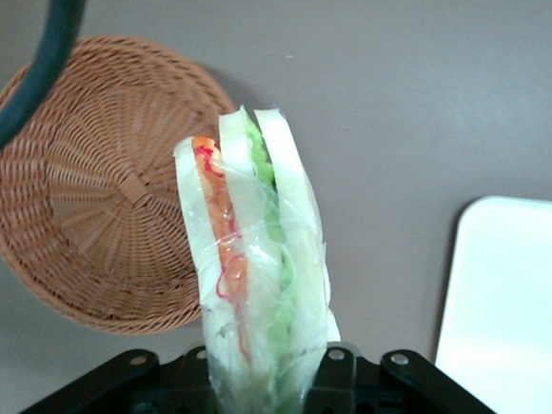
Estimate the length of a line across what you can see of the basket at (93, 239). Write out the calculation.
Actual size ≈ 29.1 cm
Edges: (85, 325), (131, 37)
Size in pixels = √((131 − 85)² + (325 − 37)²) = 292 px
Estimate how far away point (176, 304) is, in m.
0.38
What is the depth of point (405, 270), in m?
0.40
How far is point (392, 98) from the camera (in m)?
0.37
